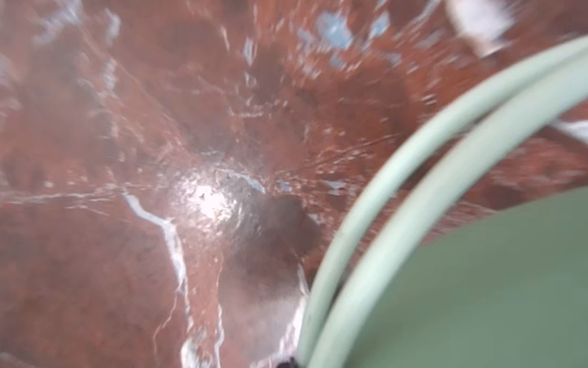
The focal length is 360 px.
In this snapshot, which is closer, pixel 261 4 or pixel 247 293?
pixel 261 4

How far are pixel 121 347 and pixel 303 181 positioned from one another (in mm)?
91

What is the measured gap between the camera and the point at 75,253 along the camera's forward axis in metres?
0.13

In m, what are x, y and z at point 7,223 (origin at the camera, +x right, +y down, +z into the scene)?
(-0.101, 0.013, 0.134)

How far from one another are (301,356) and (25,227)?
0.11 m

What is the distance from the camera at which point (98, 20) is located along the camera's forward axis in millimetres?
114

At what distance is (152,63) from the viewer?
115 millimetres

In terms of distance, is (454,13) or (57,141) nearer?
(454,13)

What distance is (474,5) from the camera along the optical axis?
0.330 feet

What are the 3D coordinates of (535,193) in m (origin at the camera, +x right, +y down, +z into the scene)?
(0.075, 0.003, 0.110)

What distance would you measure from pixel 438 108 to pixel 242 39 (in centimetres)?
6.2

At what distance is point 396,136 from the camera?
0.364ft

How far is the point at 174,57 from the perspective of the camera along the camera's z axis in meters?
0.11

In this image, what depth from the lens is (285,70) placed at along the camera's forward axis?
4.35 inches

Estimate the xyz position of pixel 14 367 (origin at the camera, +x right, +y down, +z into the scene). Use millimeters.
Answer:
(-108, 66, 148)

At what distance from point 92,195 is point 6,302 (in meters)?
0.06

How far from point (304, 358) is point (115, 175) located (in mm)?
84

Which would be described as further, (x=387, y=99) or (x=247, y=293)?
(x=247, y=293)

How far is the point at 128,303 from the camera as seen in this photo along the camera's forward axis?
5.34 inches

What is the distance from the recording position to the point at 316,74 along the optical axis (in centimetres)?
11.0
